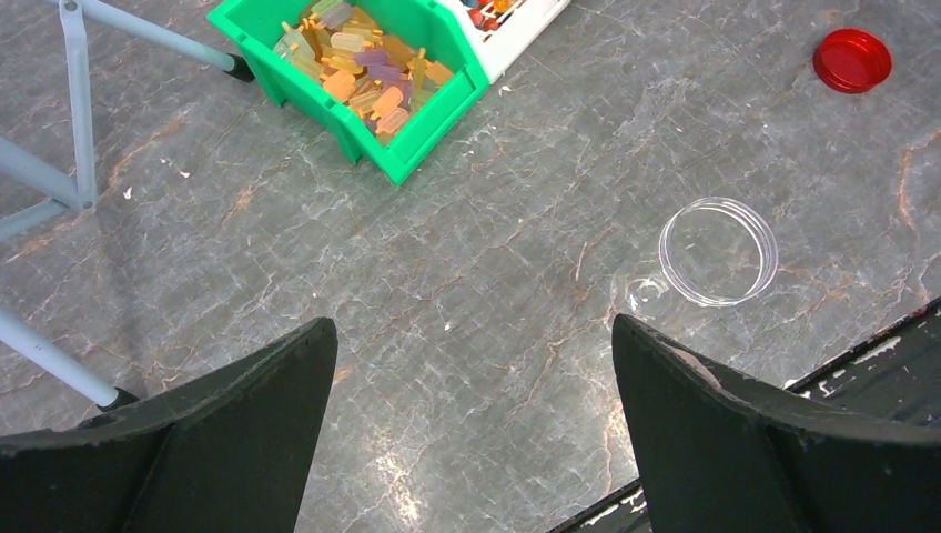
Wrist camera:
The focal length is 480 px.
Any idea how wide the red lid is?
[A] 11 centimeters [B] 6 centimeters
B
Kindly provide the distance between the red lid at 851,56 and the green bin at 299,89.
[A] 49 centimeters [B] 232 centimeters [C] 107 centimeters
A
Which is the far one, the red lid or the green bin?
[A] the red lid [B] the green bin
A
